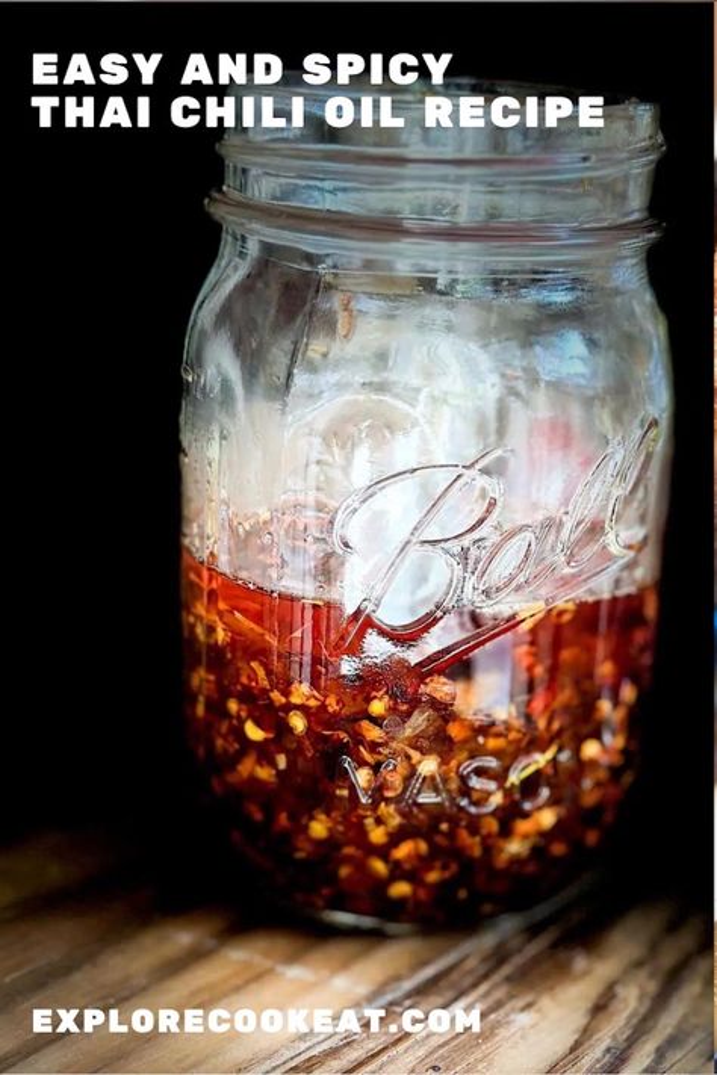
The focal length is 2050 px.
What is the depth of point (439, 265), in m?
0.316
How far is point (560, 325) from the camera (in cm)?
32.5
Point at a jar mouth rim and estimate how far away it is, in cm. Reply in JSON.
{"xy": [439, 141], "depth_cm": 33.1}
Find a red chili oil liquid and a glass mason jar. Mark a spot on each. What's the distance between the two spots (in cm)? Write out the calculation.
Red chili oil liquid: at (410, 752), depth ≈ 32.7 cm
Glass mason jar: at (424, 508), depth ≈ 32.0 cm
Gap across the image ≈ 3.9 cm
Depth gap = 32.7 - 32.0 = 0.7 cm
Straight-line distance = √(gap across the image² + depth gap²) = √(3.9² + 0.7²) = 4.0 cm
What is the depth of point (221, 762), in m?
0.345
